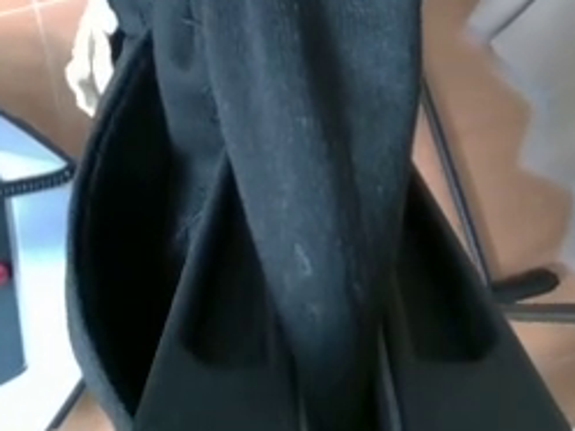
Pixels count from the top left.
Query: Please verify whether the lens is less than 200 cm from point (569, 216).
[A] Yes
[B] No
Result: A
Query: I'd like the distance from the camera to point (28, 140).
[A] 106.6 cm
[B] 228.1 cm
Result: A
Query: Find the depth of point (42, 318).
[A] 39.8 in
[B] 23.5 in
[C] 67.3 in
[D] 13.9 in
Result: A
